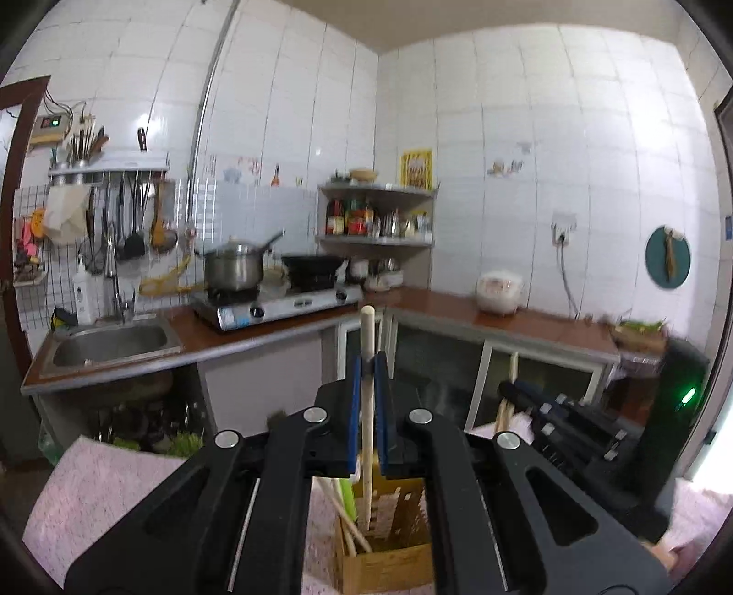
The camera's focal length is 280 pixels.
In camera coordinates, the surface at [482, 316] has a depth of 1.27 meters.
From the lens, the surface at [259, 173] is about 1.36 meters away.
Of the surface at [558, 255] and the surface at [478, 170], the camera is closer to the surface at [558, 255].
Relative to the camera, the surface at [387, 172] sits at a depth of 1.97 meters.
